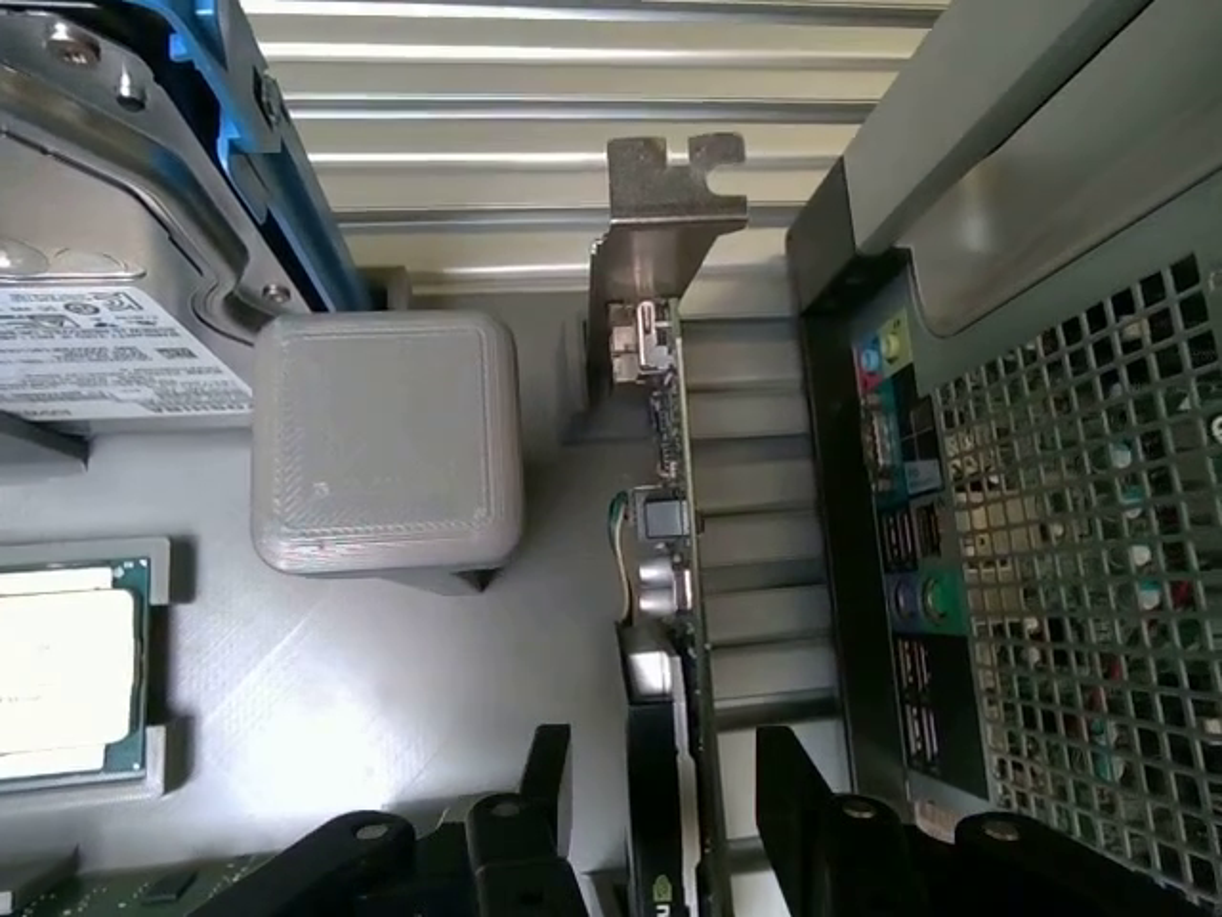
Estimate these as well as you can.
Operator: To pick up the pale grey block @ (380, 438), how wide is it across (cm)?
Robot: 2.8 cm
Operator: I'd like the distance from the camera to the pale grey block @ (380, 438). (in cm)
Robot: 7.8 cm
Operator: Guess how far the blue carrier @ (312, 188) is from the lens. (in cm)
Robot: 12.7 cm
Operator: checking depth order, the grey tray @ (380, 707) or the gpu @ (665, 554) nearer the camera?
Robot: the gpu
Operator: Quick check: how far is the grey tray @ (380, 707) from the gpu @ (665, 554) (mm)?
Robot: 105 mm
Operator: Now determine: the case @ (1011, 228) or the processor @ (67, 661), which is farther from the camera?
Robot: the processor
